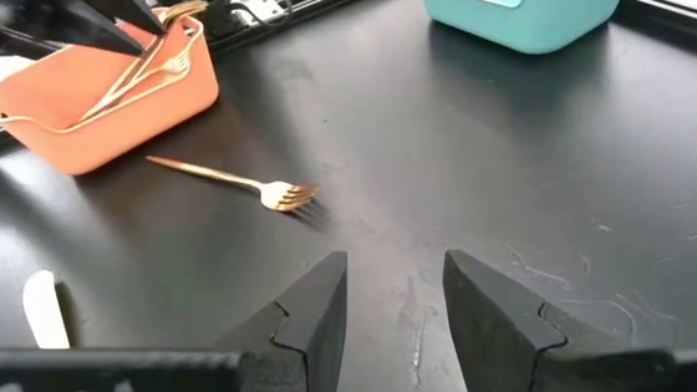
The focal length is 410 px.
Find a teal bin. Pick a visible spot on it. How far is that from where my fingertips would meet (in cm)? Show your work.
Where the fingertips would meet: pixel (396, 268), depth ≈ 10.9 cm
Teal bin: pixel (538, 19), depth ≈ 36.0 cm
Forward = object depth − fingertip depth = 36.0 − 10.9 = 25.1 cm
Right of the fingertips ≈ 15.2 cm
Down from the fingertips ≈ -18.1 cm
Distance = √(forward² + right² + down²) = √(25.1² + 15.2² + (-18.1)²) = 34.5 cm
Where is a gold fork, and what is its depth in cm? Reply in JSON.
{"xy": [285, 197], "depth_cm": 32.7}
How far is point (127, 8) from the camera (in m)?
0.366
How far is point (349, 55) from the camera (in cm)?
47.1
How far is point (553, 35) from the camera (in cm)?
37.1
